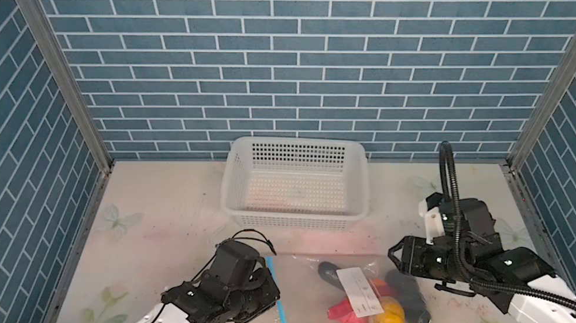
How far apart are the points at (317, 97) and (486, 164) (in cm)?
54.1
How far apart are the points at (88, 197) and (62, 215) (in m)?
0.151
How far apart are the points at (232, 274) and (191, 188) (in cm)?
58.8
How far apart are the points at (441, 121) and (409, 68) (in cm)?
21.4
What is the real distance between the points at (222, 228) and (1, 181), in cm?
47.1
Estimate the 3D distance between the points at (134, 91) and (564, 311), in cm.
101.2
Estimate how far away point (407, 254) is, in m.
0.730
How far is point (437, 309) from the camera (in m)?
0.950
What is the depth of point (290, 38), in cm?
97.5
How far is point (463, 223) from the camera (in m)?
0.614
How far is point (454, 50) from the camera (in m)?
0.998
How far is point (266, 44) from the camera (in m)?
0.988
